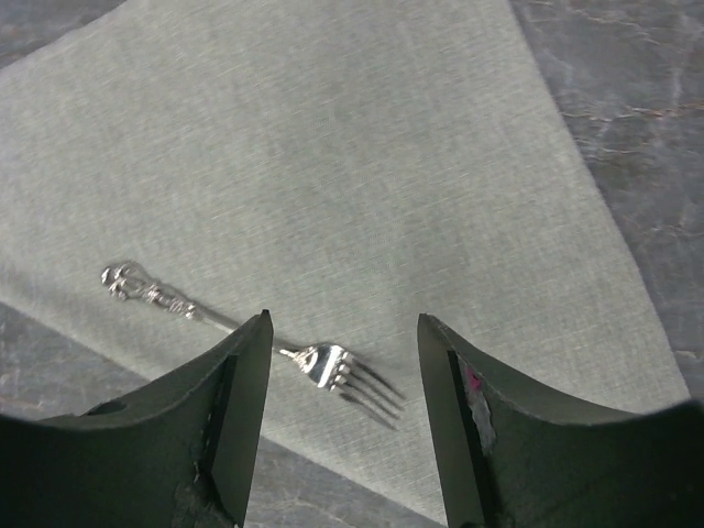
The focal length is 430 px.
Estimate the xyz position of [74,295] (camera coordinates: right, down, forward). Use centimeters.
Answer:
(-18.0, 2.0, 27.8)

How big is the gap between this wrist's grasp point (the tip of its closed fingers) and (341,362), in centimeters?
11.1

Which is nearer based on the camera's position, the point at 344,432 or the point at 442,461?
the point at 442,461

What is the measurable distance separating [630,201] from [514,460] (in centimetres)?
21.2

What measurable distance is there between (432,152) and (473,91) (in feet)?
0.13

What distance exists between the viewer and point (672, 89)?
0.718ft

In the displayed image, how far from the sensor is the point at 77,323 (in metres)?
0.28

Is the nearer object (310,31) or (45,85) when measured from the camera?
(310,31)

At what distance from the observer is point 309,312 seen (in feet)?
0.84

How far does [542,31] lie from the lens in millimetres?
226

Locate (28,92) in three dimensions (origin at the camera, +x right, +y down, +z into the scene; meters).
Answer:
(-0.207, -0.111, 0.273)

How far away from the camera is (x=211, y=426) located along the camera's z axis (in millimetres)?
85

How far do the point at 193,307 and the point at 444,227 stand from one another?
0.16m

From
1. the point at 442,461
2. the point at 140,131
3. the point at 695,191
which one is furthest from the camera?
the point at 140,131

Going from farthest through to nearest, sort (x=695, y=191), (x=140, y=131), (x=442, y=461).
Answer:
(x=140, y=131)
(x=695, y=191)
(x=442, y=461)

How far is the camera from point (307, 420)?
260 mm

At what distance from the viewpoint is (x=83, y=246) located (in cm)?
27.5

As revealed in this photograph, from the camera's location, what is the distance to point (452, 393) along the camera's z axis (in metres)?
0.10

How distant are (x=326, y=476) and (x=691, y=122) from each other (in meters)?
0.28

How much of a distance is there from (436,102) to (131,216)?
0.20 metres

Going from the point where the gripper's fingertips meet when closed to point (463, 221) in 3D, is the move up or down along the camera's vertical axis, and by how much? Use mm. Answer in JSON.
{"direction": "up", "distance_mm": 45}

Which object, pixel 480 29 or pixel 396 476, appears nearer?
pixel 480 29

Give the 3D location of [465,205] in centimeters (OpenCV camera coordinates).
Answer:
(6.4, -3.3, 23.7)

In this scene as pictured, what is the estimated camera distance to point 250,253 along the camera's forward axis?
0.26 m

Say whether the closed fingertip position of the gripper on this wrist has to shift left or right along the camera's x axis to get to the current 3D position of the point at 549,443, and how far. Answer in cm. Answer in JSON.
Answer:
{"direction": "right", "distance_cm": 2.7}

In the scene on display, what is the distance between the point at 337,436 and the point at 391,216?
0.442 ft

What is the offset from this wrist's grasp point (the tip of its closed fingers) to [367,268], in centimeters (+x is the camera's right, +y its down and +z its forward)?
(1.2, -1.8, 9.9)
